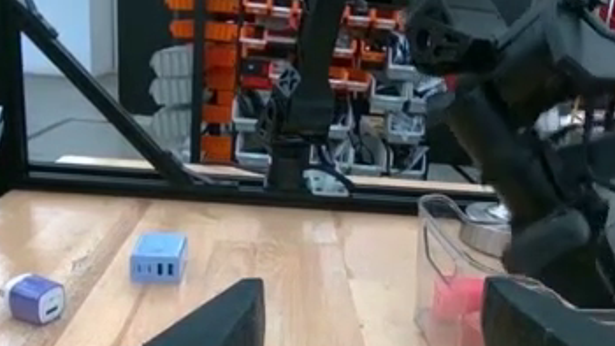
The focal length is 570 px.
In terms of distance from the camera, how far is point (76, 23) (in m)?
4.732

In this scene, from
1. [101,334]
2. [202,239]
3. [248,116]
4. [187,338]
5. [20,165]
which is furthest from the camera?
[248,116]

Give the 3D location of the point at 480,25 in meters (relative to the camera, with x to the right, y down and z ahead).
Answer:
(0.135, -0.114, 0.445)

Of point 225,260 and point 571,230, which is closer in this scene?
point 571,230

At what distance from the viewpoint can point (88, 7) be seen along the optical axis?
4711 mm

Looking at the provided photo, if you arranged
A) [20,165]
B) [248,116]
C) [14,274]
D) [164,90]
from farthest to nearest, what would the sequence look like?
[164,90] → [248,116] → [20,165] → [14,274]

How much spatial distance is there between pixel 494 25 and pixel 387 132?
1955 millimetres

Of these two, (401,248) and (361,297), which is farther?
(401,248)

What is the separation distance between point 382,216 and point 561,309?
26.35 inches

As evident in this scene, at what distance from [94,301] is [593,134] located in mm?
417

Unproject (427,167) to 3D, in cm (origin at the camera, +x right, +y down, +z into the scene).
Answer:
(52.7, -2.0, 247.8)

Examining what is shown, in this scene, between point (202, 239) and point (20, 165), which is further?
point (20, 165)

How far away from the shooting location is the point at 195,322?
0.271ft

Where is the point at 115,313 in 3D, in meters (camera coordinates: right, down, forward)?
(-0.158, 0.116, 0.463)

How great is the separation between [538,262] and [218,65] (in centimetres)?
249.6

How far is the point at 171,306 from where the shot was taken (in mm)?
480

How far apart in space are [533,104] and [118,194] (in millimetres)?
535

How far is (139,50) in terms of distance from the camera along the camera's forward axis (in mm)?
3502

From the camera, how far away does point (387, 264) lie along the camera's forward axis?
0.603 m

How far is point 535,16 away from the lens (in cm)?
39.6

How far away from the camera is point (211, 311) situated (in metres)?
0.087

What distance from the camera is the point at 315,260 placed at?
0.598 metres

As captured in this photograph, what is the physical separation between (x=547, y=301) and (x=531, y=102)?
0.337 metres
